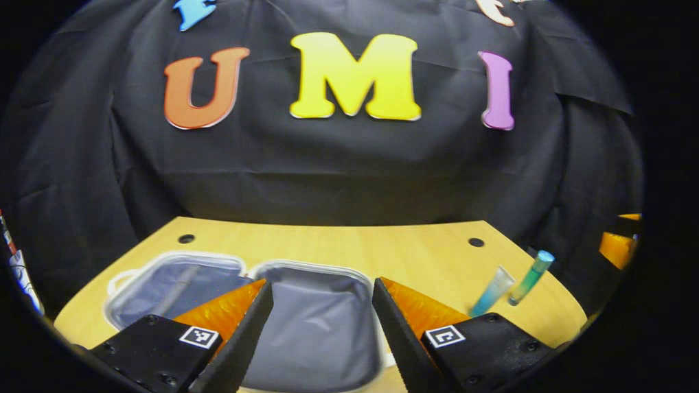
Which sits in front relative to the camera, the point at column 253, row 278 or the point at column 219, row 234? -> It looks like the point at column 253, row 278 is nearer.
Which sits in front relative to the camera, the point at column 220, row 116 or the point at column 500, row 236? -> It looks like the point at column 220, row 116 is nearer.
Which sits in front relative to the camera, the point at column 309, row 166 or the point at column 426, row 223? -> It looks like the point at column 309, row 166 is nearer.
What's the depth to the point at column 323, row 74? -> Maybe 49.3 cm.
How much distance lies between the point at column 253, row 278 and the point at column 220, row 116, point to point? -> 50.8 cm
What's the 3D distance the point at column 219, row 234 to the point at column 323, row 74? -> About 57.7 cm apart.
